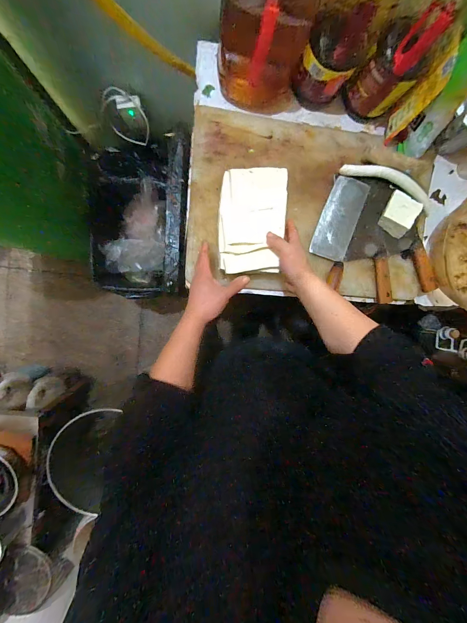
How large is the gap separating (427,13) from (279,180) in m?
0.307

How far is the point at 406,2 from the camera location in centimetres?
39.8

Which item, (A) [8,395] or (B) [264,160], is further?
(A) [8,395]

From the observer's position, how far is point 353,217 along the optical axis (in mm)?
582

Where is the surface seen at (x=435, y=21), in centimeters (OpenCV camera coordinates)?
(30.4, -43.5, 39.3)

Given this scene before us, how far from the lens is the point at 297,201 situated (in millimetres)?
574

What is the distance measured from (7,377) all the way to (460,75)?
1.636 meters

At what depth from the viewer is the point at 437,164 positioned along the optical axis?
61.4 centimetres

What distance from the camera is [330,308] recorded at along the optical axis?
42.4 cm

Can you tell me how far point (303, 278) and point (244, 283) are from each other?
101mm

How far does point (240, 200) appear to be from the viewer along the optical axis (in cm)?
49.0

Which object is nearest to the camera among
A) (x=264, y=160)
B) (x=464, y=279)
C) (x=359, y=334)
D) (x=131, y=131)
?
(x=359, y=334)

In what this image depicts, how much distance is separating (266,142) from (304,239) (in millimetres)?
218

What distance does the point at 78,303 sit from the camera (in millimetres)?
1301

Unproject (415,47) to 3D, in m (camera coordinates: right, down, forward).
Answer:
(0.298, -0.433, 0.429)

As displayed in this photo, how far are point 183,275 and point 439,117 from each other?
1.891ft

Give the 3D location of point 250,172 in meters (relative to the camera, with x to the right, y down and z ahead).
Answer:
(0.032, -0.253, 0.475)

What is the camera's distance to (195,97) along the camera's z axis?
548 millimetres

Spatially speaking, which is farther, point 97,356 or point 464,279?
point 97,356

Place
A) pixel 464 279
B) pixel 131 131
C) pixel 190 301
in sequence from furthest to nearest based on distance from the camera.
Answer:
pixel 131 131, pixel 464 279, pixel 190 301

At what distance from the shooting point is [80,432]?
107.5 cm

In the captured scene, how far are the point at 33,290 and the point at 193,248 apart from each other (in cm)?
112.9

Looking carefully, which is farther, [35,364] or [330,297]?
[35,364]
